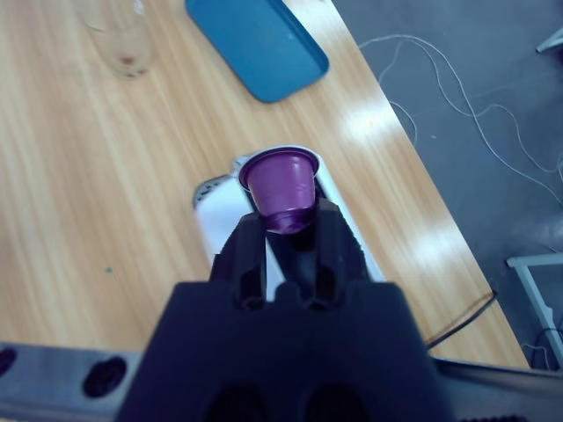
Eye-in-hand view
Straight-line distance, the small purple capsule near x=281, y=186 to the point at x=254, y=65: 0.416 metres.
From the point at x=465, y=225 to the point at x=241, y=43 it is 1.542 metres.
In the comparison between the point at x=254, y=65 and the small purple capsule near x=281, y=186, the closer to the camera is the small purple capsule near x=281, y=186.
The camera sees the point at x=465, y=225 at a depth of 1.482 metres.
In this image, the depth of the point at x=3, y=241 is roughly 0.285 metres.
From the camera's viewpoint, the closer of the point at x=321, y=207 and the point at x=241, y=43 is the point at x=321, y=207.
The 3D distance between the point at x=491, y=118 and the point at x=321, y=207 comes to 2.292 metres.
